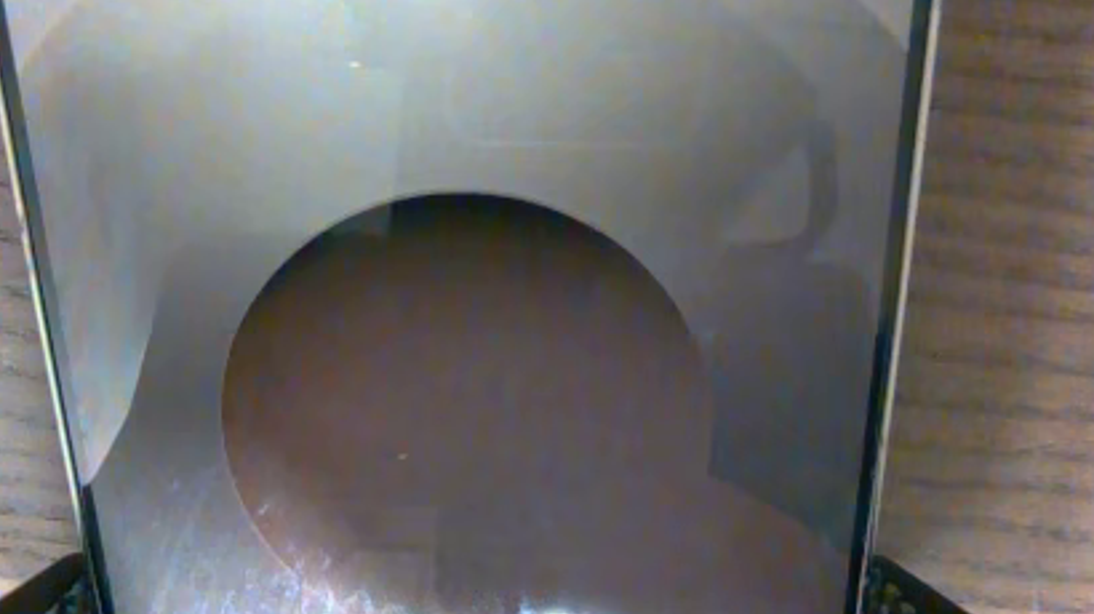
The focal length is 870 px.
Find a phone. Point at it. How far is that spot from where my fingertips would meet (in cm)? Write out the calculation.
Where the fingertips would meet: at (470, 610), depth ≈ 9.5 cm
Phone: at (462, 89), depth ≈ 7.0 cm
Ahead = object depth − fingertip depth = 7.0 − 9.5 = -2.5 cm
Right of the fingertips ≈ 0.0 cm
Down from the fingertips ≈ -5.1 cm
Distance = √(ahead² + right² + down²) = √((-2.5)² + 0.0² + (-5.1)²) = 5.7 cm
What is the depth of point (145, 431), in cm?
8.0
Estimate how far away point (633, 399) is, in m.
0.079
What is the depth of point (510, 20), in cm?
6.9
